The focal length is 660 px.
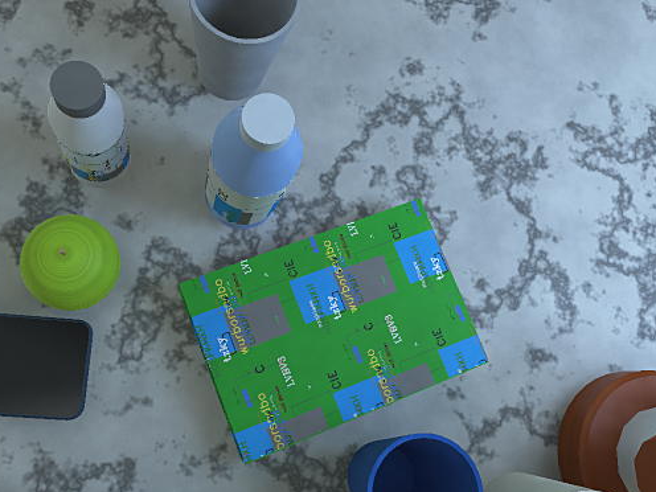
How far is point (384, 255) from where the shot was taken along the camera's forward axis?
0.491 metres

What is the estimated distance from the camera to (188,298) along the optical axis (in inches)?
17.74

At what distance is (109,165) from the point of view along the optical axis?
0.442 metres

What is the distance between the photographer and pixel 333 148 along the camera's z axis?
53.0 centimetres

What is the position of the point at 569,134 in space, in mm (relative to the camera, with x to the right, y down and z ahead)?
(204, -95, 583)

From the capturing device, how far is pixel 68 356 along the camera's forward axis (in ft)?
1.451

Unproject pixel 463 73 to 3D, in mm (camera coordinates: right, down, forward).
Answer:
(113, -146, 572)

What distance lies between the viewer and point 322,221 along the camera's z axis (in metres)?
0.515

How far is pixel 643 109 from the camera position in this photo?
605 mm

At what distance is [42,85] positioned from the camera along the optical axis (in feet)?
1.594

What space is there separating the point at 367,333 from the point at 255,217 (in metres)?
0.116
